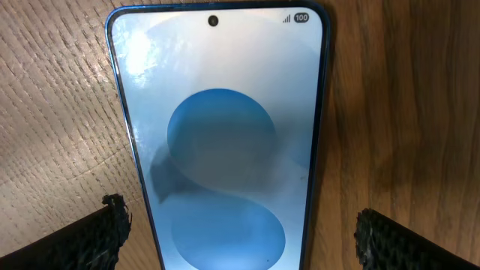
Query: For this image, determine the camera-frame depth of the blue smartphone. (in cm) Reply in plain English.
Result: That's 9.2 centimetres.
